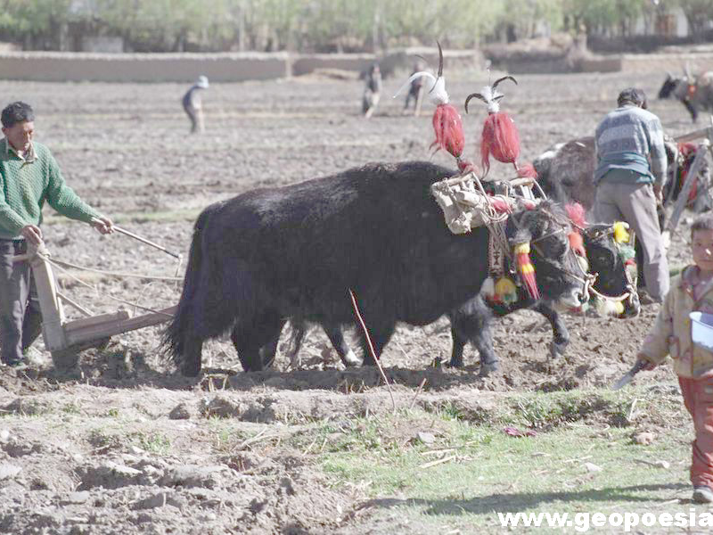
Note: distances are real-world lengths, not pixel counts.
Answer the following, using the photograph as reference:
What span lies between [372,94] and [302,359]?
4050 centimetres

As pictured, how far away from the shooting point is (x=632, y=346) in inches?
639

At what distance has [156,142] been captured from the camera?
44426 mm

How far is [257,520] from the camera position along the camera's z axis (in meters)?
9.57

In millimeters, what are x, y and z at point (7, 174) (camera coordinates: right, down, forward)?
(-2301, -614, 14761)

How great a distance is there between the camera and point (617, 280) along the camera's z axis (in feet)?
49.9

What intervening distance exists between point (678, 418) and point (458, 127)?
11.9 ft

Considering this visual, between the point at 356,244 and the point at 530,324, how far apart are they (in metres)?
3.74

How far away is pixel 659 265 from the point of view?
17317 millimetres

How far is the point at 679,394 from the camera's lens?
1252 cm

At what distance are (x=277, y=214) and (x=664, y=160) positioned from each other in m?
4.07

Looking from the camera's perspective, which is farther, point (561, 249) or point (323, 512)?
point (561, 249)

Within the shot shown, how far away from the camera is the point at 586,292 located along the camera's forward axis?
568 inches

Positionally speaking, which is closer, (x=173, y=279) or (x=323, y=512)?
(x=323, y=512)

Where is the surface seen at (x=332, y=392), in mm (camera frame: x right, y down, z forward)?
(-141, 745, 13306)

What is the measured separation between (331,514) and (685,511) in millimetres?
1567

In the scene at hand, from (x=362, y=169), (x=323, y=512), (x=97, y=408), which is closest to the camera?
(x=323, y=512)

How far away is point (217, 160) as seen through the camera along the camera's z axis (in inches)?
1495

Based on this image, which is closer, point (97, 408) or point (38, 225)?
point (97, 408)

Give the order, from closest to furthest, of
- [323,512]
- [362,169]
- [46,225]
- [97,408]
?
1. [323,512]
2. [97,408]
3. [362,169]
4. [46,225]

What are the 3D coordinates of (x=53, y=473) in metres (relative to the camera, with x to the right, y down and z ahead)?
(-1.43, 0.97, 10.57)

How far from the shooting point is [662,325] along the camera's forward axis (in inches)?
388

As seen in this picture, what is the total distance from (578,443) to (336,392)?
2336 mm
